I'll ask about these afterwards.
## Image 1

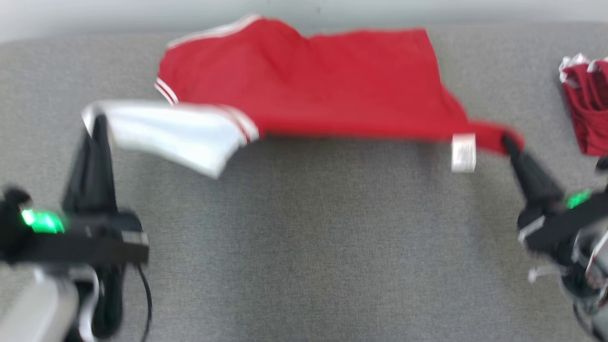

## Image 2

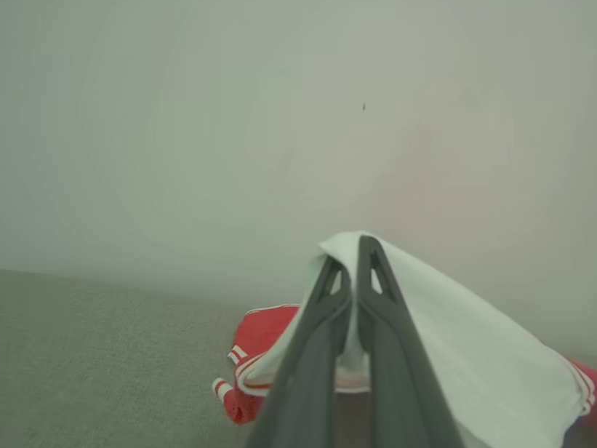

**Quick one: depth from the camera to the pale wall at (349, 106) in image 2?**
19 inches

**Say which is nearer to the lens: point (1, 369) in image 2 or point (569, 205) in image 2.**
point (1, 369) in image 2

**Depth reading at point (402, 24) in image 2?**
18 inches

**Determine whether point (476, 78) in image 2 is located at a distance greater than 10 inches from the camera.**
yes

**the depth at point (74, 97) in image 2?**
19 inches

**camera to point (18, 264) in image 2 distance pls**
23 inches

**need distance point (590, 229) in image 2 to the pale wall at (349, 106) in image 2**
19 inches

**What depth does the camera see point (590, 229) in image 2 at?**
22 inches

